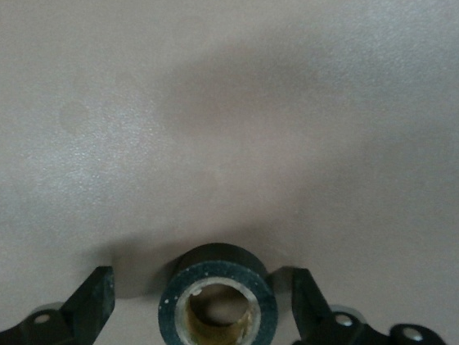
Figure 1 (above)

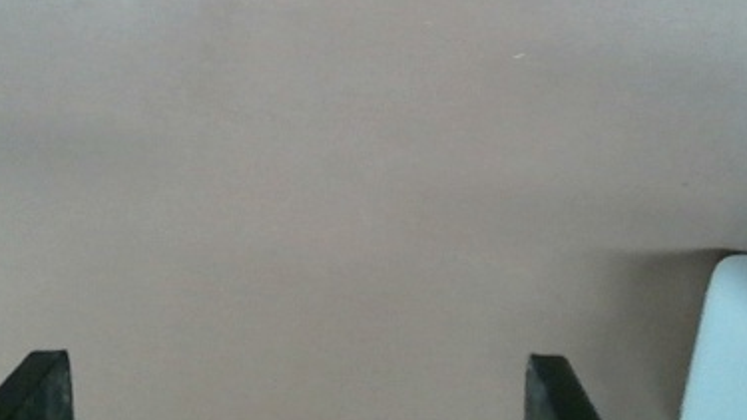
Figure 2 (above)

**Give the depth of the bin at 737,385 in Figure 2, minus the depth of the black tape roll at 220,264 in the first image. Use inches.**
11.0

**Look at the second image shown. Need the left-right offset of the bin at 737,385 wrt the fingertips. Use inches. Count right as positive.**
8.6

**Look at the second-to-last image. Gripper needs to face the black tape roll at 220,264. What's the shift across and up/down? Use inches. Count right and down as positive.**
[0.4, -1.0]

